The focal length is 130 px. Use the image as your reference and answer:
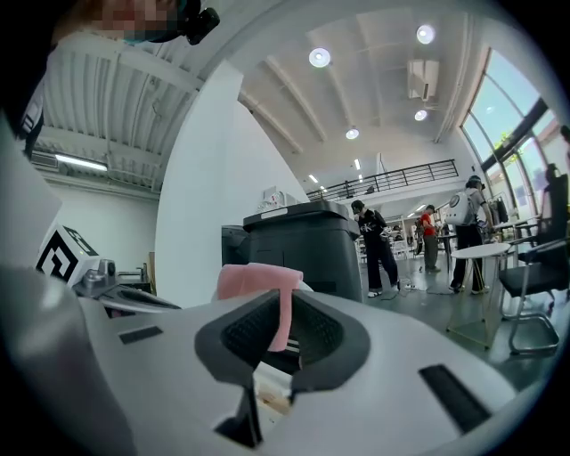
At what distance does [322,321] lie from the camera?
6.6 cm

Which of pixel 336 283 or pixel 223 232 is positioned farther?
pixel 223 232

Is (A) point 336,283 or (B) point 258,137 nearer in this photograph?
(A) point 336,283

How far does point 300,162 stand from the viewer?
595.9 centimetres

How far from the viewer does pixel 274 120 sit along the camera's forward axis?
4.33 meters

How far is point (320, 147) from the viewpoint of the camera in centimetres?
518.9

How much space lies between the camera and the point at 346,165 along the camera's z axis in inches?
203.50

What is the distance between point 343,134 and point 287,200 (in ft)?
14.22

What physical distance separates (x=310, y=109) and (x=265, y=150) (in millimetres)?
3115

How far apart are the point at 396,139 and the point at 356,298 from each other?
6053 mm

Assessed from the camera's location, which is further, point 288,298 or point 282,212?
point 282,212

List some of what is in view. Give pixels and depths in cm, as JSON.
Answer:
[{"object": "towel", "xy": [254, 279], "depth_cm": 16.9}]

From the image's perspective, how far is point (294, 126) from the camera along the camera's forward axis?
4539mm

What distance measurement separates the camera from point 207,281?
1.485 feet

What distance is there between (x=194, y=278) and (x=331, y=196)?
232.84 inches

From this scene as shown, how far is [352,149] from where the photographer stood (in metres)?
4.64

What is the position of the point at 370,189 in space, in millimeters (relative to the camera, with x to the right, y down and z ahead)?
(3347, -1452, 4765)

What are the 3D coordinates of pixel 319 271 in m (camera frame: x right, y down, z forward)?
(0.123, 0.171, 0.479)
